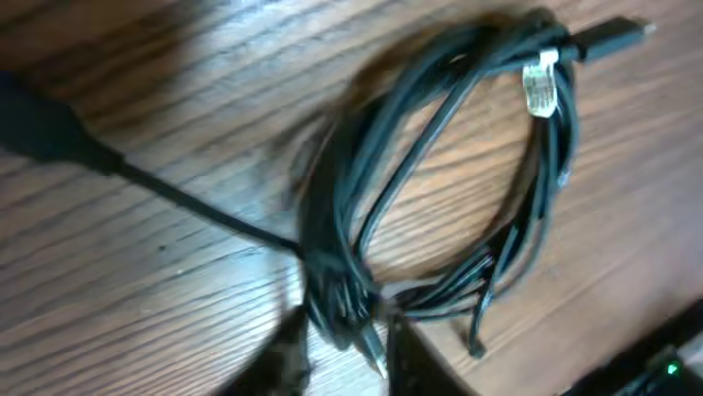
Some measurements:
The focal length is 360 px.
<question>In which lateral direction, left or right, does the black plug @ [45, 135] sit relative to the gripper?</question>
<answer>Left.</answer>
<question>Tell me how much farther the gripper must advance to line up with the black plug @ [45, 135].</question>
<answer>Roughly 1.4 centimetres.</answer>
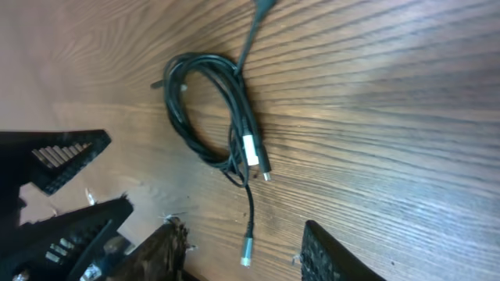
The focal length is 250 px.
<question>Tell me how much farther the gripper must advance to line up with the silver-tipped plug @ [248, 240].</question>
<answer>Roughly 15.1 centimetres.</answer>
